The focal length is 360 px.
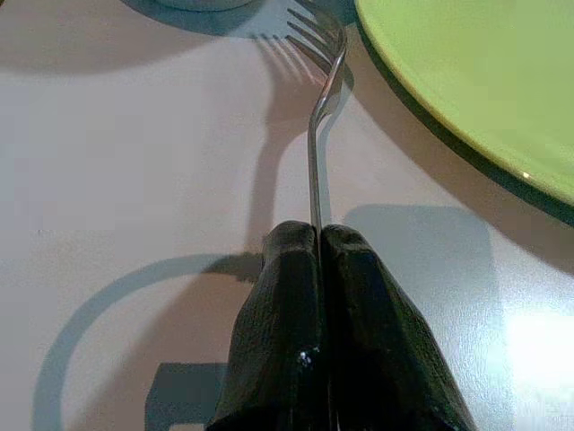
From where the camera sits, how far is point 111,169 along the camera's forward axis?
124mm

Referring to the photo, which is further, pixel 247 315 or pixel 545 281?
pixel 545 281

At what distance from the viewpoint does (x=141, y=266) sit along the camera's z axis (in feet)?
0.357

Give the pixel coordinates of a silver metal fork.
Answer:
(312, 140)

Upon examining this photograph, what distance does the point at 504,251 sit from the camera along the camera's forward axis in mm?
117

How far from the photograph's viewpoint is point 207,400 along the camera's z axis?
3.64 inches

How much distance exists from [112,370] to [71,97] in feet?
0.336

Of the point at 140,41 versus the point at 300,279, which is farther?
the point at 140,41

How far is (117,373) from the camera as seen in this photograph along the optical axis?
95mm

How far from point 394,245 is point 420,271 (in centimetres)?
1.1

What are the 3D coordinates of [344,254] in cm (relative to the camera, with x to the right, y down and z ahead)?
(1.2, 0.9, 7.8)

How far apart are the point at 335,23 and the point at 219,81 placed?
0.064m

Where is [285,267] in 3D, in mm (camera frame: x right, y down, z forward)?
(-1, 11, 74)

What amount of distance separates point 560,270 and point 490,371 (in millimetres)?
43

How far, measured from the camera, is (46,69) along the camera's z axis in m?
0.144

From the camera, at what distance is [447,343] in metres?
0.101

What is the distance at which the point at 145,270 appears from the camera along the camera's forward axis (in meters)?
0.108

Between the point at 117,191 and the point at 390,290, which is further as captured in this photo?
the point at 117,191
